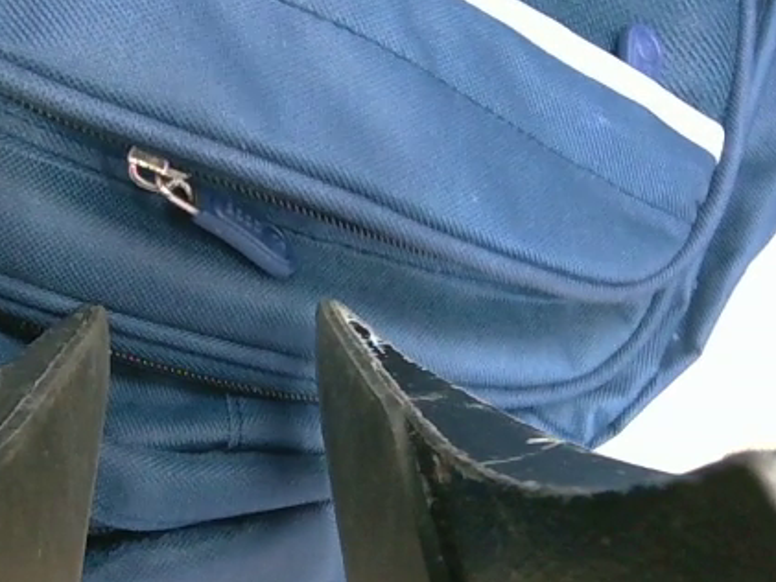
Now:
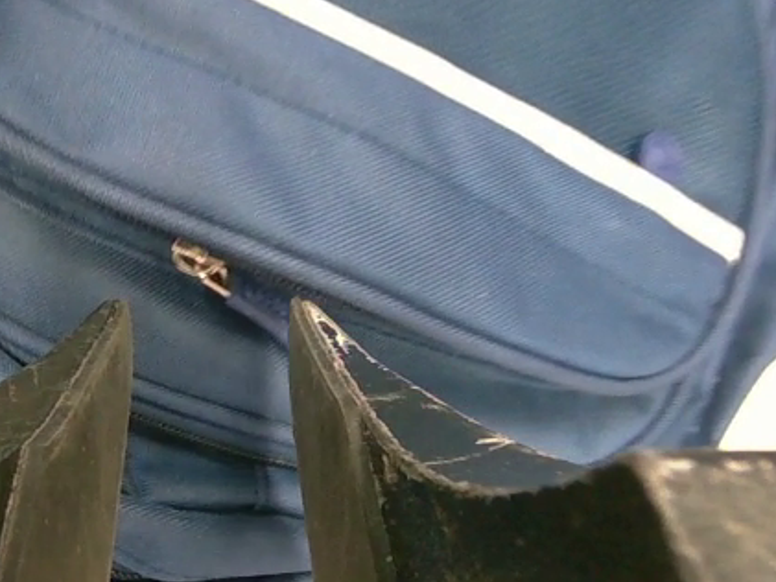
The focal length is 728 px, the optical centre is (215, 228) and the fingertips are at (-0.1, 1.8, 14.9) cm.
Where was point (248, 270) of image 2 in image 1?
[216, 179]
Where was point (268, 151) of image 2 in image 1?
[233, 43]
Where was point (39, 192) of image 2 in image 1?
out of view
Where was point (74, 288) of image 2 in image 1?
[16, 214]
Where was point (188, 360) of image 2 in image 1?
[150, 284]
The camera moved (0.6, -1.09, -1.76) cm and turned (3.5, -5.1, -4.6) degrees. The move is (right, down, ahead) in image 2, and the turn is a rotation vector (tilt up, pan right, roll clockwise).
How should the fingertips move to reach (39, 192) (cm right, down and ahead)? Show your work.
Same point in image 1: out of view, so can't triangulate
Depth by eye: about 15.7 cm
Right of the camera = (x - centre x) * depth / focal length = (39 - 215) * 15.7 / 728 = -3.8 cm
Down from the camera = (y - centre y) * depth / focal length = (192 - 228) * 15.7 / 728 = -0.8 cm
From the fingertips = (right, down, depth) - fingertips = (-3.8, -0.8, 15.7) - (-0.1, 1.8, 14.9) = (-3.7, -2.6, 0.8) cm
Between the fingers? no
